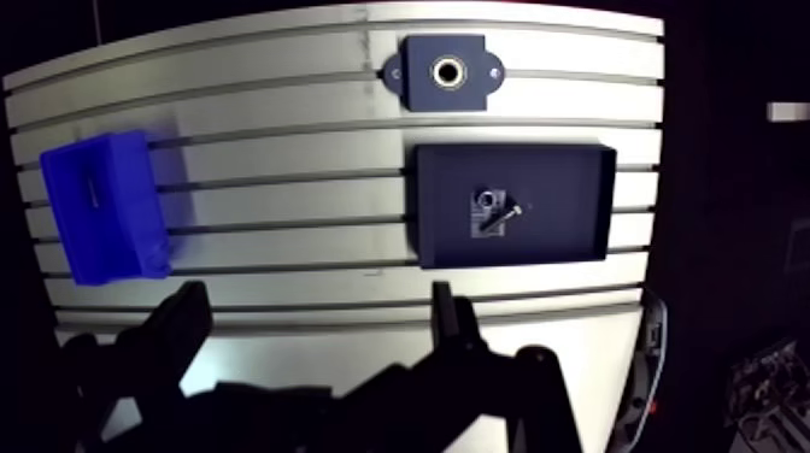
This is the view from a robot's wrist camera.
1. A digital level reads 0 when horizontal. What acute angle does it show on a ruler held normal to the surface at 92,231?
roughly 3 degrees
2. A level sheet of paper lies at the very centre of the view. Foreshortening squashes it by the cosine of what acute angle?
roughly 19 degrees
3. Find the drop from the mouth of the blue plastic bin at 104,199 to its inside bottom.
roughly 8 centimeters
